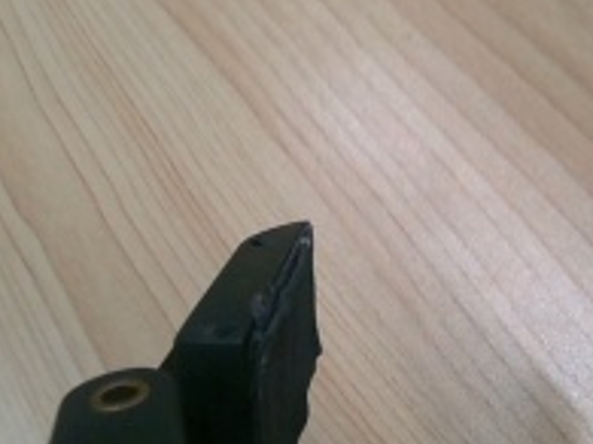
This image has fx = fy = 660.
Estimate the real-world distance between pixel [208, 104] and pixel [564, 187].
4.0 inches.

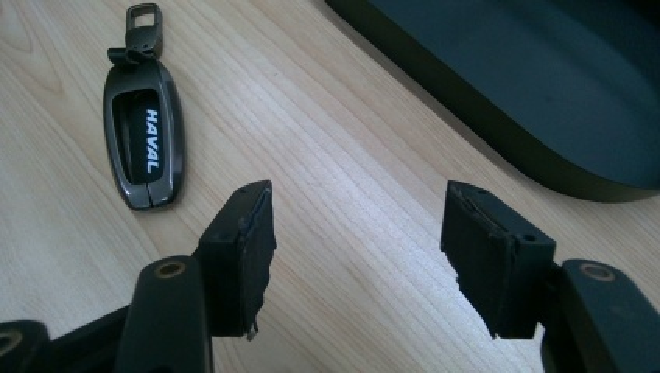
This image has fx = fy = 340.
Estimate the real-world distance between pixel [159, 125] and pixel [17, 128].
3.5 inches.

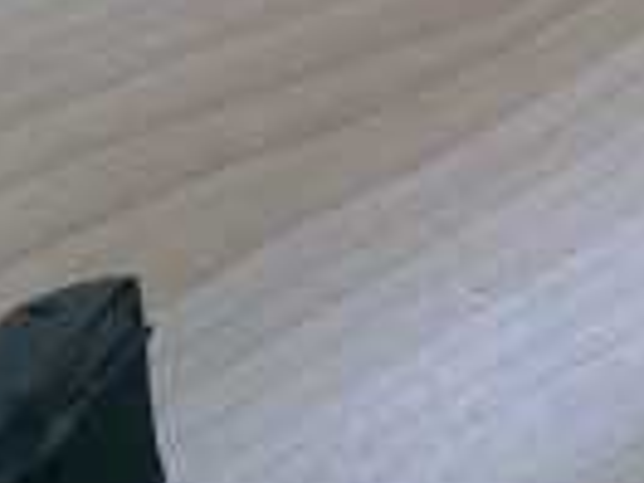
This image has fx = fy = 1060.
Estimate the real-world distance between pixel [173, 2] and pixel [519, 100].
2.6 inches.

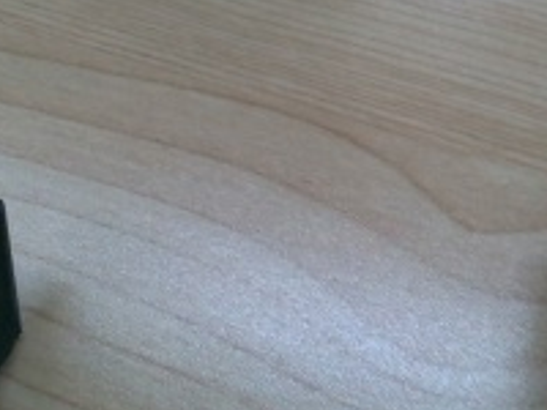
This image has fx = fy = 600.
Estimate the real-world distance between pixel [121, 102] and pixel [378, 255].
2.2 inches.

